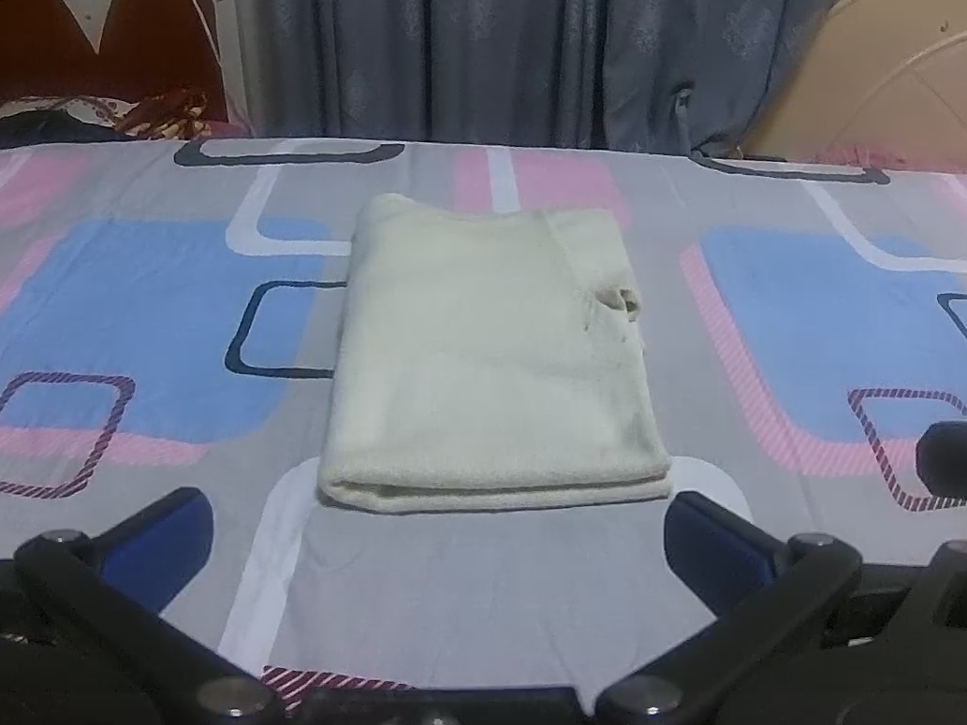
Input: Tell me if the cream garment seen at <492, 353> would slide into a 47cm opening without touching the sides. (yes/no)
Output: Yes
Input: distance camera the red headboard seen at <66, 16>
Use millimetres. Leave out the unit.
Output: 1447
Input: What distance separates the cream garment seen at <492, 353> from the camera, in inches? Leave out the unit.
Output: 17.4
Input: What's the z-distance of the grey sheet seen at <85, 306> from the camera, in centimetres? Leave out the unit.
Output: 49.7
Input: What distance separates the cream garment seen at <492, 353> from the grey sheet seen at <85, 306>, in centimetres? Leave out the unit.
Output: 31.3
